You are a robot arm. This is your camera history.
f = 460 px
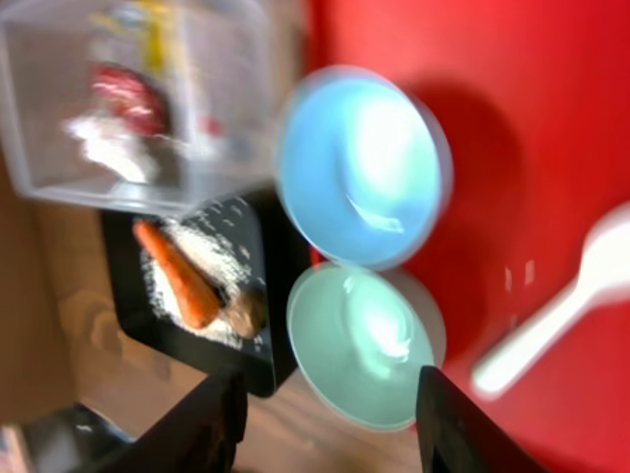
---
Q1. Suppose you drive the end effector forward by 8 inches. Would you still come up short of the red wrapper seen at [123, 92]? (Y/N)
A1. Y

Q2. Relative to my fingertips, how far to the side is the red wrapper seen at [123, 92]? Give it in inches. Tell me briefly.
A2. 8.2 inches to the left.

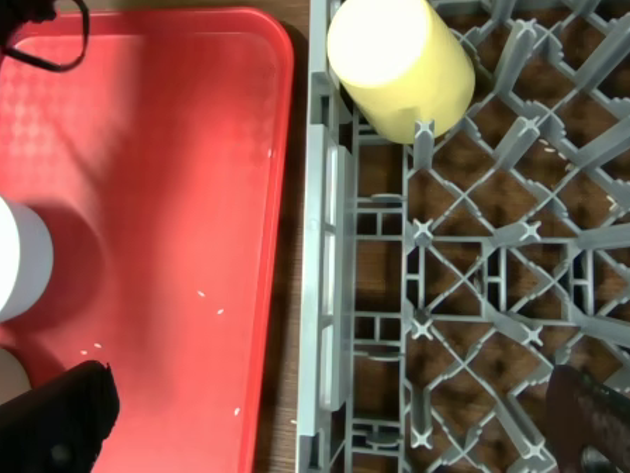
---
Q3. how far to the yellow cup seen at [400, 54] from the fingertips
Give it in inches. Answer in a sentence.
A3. I'd put it at 7.3 inches.

